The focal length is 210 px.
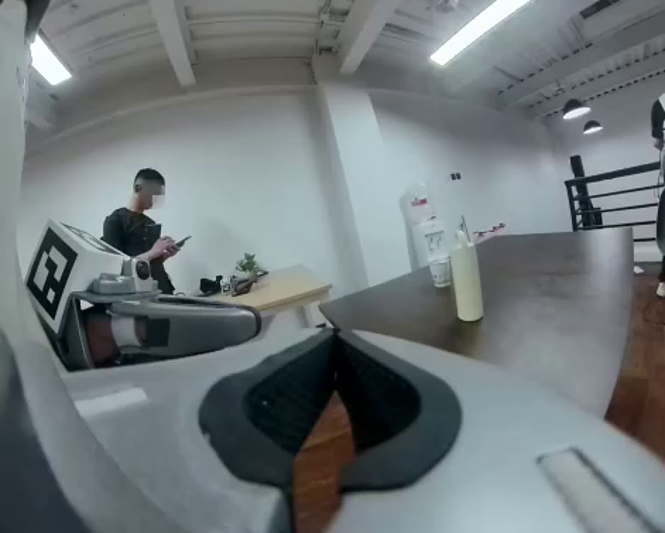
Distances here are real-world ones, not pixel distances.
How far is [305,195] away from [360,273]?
923mm

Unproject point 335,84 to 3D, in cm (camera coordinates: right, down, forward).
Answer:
(2.4, -178.9, 165.0)

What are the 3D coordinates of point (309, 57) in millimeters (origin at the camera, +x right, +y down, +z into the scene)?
(-259, -2241, 1648)

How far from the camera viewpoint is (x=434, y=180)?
2.40m

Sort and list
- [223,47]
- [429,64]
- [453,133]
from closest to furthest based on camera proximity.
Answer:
[223,47] < [429,64] < [453,133]

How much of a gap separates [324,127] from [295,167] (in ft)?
1.76

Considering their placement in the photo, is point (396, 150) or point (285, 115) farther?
point (396, 150)

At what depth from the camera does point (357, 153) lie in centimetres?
180.8

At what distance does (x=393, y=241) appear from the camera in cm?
201.9

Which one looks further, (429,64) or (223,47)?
(429,64)

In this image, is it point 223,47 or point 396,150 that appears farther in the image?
point 396,150

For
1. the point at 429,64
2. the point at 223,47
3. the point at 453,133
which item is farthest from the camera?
the point at 453,133

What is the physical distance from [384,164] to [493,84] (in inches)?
123.66

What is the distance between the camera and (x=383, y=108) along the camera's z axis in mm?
2068

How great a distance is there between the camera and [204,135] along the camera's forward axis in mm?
1569

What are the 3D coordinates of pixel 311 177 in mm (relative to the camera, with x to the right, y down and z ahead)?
(-208, -854, 1934)

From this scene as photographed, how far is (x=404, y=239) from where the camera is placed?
6.755ft

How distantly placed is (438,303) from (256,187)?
1.77 metres

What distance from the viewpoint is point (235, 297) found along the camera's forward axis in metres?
1.20

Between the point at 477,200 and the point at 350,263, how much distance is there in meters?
2.21

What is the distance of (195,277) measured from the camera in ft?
5.70

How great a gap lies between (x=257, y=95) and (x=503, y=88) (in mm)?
4314

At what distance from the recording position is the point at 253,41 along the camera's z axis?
4.194 ft
